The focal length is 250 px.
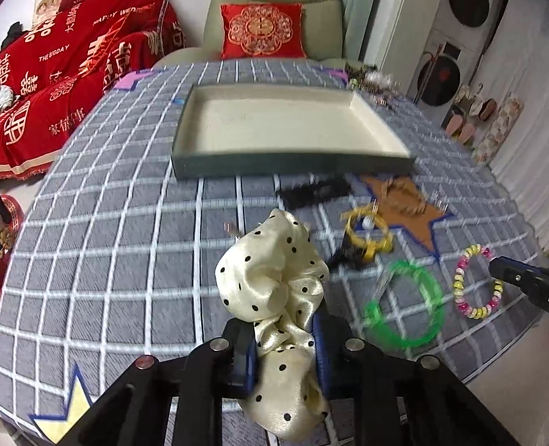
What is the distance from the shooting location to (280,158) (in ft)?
0.809

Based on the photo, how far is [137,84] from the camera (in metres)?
0.444

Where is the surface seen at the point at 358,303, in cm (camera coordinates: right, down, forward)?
(6.7, 6.4, 18.3)

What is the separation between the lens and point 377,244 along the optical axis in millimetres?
216

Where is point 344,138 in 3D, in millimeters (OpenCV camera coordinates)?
(101, -124, 334)

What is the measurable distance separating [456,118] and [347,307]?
94.80 inches

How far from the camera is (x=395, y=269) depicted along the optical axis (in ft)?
0.649

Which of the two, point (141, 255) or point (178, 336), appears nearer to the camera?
point (178, 336)

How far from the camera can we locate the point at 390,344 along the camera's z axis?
158 mm

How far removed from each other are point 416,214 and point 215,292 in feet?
0.768

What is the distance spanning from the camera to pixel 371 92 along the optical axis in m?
0.508

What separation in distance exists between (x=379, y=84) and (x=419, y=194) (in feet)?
1.308

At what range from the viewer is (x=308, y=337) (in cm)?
9.1

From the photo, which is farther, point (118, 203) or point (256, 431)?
point (118, 203)

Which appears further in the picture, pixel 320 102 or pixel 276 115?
pixel 320 102

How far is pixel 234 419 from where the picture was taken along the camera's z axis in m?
0.120

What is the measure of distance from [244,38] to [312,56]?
384 mm

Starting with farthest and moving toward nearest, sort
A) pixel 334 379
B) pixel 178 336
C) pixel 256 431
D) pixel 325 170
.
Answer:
pixel 325 170, pixel 178 336, pixel 256 431, pixel 334 379

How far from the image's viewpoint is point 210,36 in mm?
1029

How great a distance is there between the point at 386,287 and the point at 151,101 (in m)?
0.468

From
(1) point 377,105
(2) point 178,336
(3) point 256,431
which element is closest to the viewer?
(3) point 256,431

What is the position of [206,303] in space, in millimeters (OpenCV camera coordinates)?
(-51, 59, 172)

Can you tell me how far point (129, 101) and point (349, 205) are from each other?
447 mm
